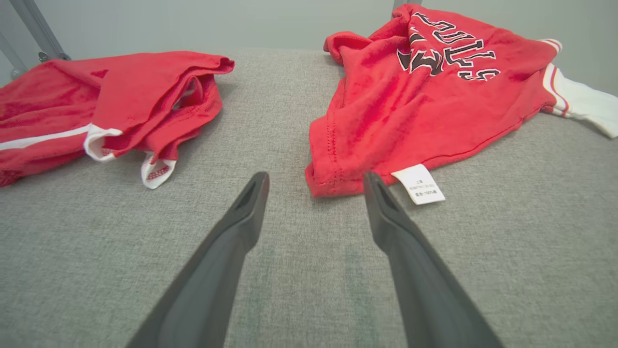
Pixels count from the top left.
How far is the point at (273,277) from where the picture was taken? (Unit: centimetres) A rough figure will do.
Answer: It's about 13cm away.
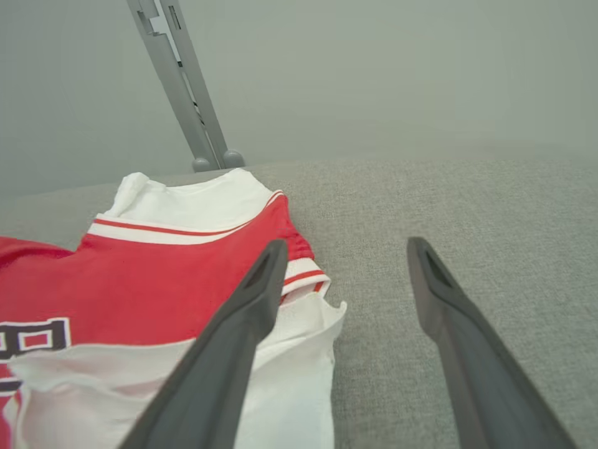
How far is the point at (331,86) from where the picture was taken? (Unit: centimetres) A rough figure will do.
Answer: It's about 58cm away.
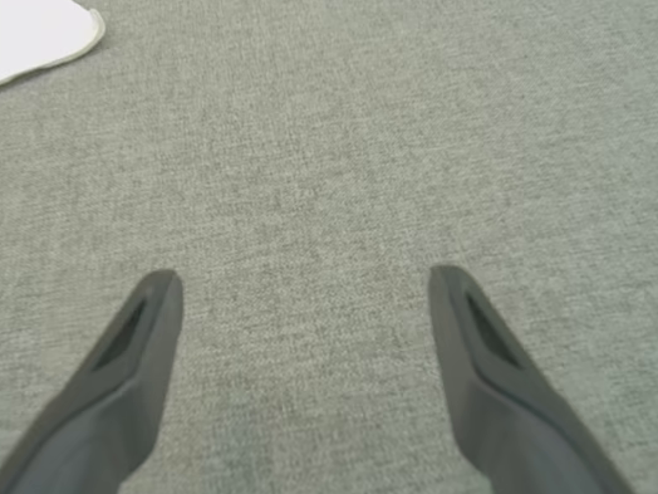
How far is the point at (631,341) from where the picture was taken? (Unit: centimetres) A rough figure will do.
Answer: It's about 14cm away.
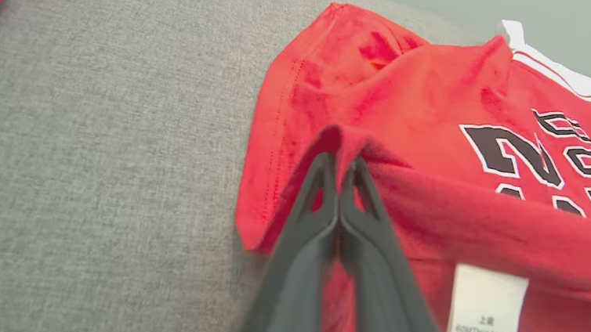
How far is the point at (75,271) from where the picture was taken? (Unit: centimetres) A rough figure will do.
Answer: It's about 14cm away.
